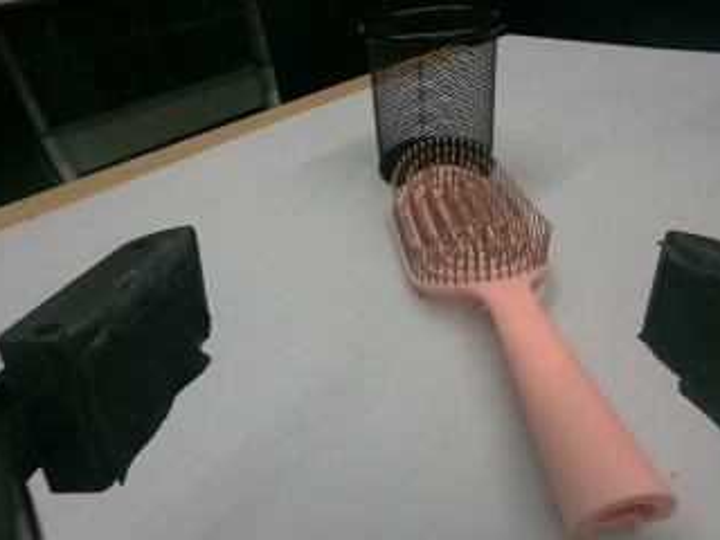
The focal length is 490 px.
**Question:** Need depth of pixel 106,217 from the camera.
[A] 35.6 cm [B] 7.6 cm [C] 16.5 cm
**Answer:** A

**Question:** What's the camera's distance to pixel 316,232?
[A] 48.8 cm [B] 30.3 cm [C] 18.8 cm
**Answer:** B

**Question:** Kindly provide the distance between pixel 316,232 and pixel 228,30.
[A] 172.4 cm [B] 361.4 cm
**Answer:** A

